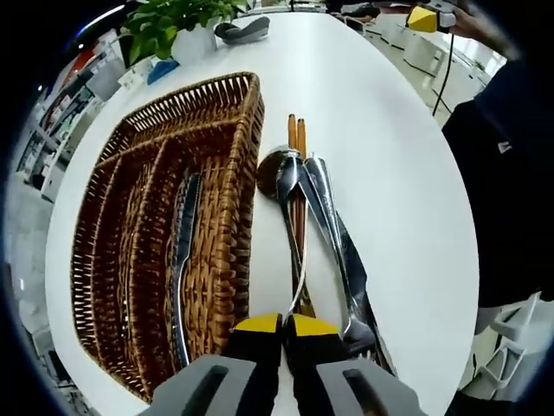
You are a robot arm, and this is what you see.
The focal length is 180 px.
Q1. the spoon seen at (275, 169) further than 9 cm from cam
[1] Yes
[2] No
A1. 1

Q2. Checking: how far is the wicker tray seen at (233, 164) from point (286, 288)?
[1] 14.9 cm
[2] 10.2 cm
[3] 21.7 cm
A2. 2

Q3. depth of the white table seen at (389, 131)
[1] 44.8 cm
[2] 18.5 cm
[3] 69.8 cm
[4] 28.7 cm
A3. 2

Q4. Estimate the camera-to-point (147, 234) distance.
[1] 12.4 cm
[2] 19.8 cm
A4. 1

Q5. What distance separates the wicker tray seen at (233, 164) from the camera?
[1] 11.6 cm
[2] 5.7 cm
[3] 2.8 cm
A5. 1

